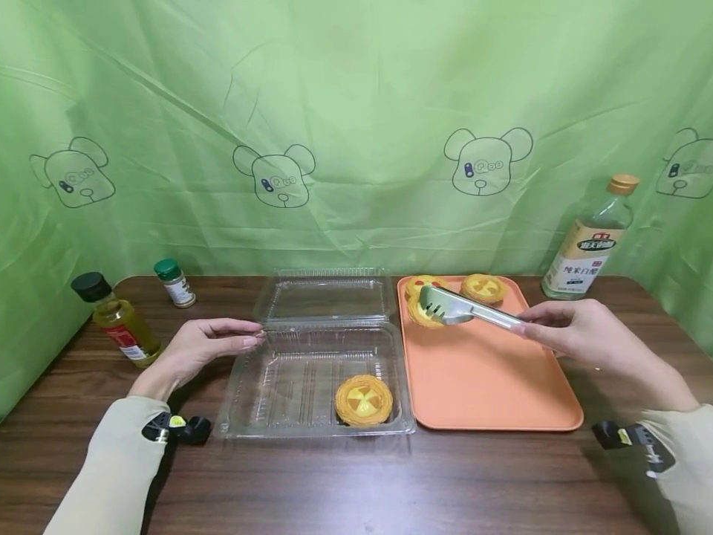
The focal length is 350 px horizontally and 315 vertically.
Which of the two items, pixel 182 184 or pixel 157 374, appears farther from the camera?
pixel 182 184

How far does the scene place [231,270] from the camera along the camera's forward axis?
682 mm

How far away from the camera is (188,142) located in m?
0.49

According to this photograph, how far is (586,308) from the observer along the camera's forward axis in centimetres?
39.4

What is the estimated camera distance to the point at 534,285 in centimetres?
64.6

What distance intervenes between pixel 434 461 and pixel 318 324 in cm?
25.8

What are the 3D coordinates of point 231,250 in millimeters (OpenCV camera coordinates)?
(-233, -35, 642)

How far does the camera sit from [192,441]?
1.403ft

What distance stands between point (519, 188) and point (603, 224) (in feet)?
0.43

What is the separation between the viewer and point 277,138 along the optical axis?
49.3 centimetres

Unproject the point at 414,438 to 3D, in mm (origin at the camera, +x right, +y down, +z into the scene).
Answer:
(73, 236, 433)

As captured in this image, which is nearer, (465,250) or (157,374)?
(157,374)

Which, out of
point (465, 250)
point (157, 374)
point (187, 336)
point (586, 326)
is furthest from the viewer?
point (465, 250)

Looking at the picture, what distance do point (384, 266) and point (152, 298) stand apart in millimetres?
466

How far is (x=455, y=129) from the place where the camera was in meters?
0.49

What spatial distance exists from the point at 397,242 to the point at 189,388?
421 mm

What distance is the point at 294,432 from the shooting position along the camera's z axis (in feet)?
1.44

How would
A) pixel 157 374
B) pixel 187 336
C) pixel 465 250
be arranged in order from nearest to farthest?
pixel 157 374
pixel 187 336
pixel 465 250

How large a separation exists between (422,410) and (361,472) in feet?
0.36

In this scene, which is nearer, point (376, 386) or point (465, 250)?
point (376, 386)

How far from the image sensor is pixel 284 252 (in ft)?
2.09

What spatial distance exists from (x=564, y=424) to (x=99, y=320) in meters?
0.62

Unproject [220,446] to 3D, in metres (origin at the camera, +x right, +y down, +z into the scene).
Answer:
(-0.171, 0.250, 0.433)
